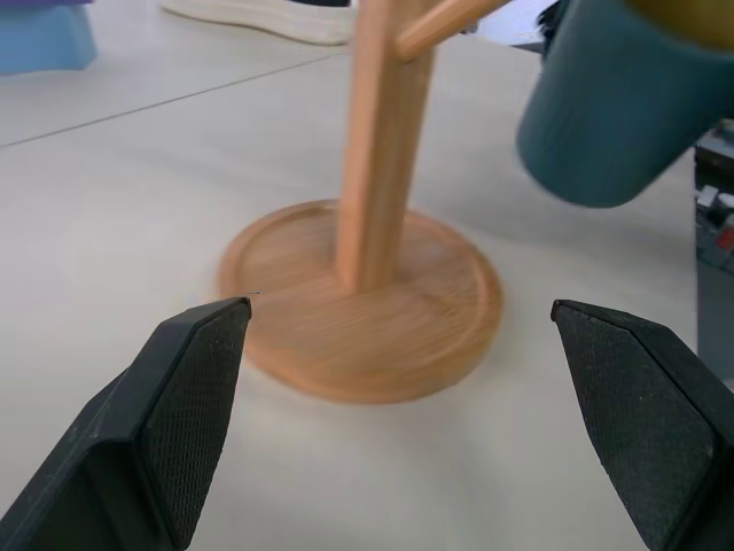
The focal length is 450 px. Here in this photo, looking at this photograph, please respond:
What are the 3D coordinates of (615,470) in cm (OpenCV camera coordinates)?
(4.4, 3.4, 7.9)

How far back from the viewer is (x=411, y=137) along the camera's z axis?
0.160 m

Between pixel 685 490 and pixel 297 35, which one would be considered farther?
pixel 297 35

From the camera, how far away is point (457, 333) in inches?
7.40

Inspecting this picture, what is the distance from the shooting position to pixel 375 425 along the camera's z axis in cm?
16.4

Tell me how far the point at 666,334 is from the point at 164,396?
80mm

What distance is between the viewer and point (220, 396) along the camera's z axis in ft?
0.274

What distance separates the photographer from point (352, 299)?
19.7 centimetres

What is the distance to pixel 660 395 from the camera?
2.64 inches

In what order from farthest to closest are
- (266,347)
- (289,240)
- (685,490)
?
(289,240)
(266,347)
(685,490)

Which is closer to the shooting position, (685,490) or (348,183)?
(685,490)

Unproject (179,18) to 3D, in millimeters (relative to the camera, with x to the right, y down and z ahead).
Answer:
(-238, -328, 568)

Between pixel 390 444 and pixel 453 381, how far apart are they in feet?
0.127

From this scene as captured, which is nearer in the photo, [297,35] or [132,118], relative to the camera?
[132,118]

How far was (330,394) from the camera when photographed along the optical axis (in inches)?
6.58

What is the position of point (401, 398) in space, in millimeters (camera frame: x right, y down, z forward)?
(13, 46, 171)

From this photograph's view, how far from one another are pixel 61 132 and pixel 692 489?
36.9 cm

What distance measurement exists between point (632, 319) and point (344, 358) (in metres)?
0.110

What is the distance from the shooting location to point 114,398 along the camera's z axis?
0.201 feet

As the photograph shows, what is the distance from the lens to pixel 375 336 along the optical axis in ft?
0.599

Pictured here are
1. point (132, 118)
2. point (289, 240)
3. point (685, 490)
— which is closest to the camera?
point (685, 490)

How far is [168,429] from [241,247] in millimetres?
156
